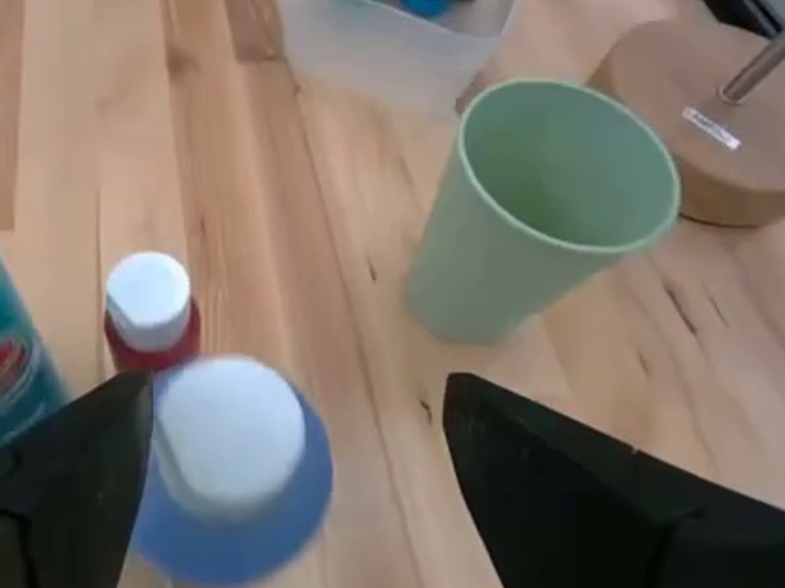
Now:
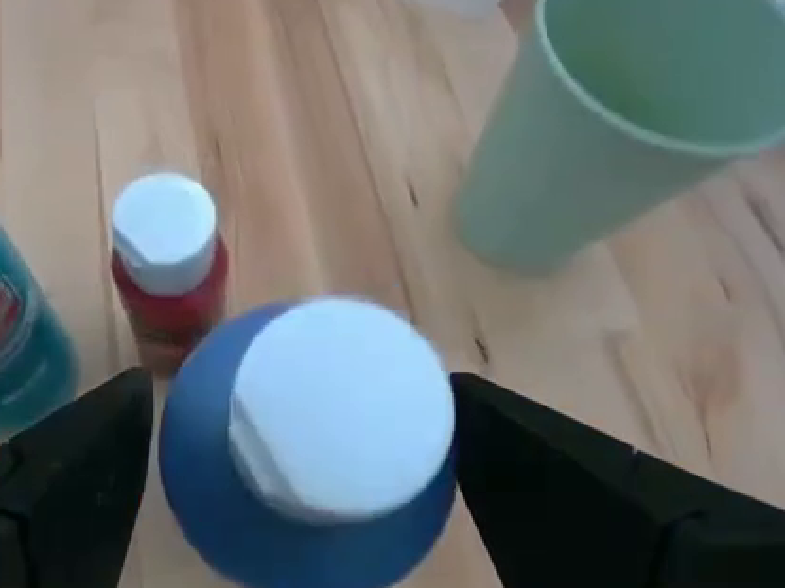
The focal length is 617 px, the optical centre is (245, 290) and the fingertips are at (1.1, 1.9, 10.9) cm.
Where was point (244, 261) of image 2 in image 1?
[220, 326]
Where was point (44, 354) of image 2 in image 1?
[42, 397]
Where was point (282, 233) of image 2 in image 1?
[256, 302]
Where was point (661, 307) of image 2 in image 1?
[587, 378]
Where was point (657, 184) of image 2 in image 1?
[562, 275]
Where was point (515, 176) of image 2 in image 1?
[449, 263]
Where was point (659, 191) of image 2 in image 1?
[565, 281]
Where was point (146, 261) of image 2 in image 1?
[132, 324]
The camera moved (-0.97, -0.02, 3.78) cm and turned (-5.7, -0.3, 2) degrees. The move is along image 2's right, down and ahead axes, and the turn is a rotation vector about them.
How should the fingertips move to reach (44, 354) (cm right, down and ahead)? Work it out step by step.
In image 1: (42, 397)
Lens distortion: small, but the parallax is too slight for a reliable depth
Depth by eye ≈ 19.2 cm
Right of the camera = (x − centre x) × depth ÷ focal length = (44 − 245) × 19.2 ÷ 617 = -6.3 cm
Down from the camera = (y − centre y) × depth ÷ focal length = (354 − 290) × 19.2 ÷ 617 = 2.0 cm
From the fingertips = (right, down, depth) − fingertips = (-6.3, 2.0, 19.2) − (1.1, 1.9, 10.9) = (-7.4, 0.1, 8.3) cm
Between the fingers? no
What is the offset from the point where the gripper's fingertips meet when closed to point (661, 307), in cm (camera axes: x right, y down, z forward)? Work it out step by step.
In image 1: (587, 378)
Lens distortion: small
With the camera's turn undone = (587, 378) rotated by (5.7, 0.3, -2) degrees = (590, 304)
Disparity in x = 590 − 661 = -71 px
Pixels from centre = 590 − 245 = 345 px
Depth = (focal length × move right − pixels from centre × move ahead) ÷ disparity = (617 × (-0.97) − 345 × 3.78) ÷ (-71) = (-598.49 − 1304.1) ÷ (-71) = -1902.59 ÷ (-71) = 26.8 cm
Right of the camera ≈ 18.3 cm
Down from the camera ≈ 0.7 cm
From the fingertips = (right, down, depth) − fingertips = (18.3, 0.7, 26.8) − (1.1, 1.9, 10.9) = (17.2, -1.2, 15.9) cm
Between the fingers? no
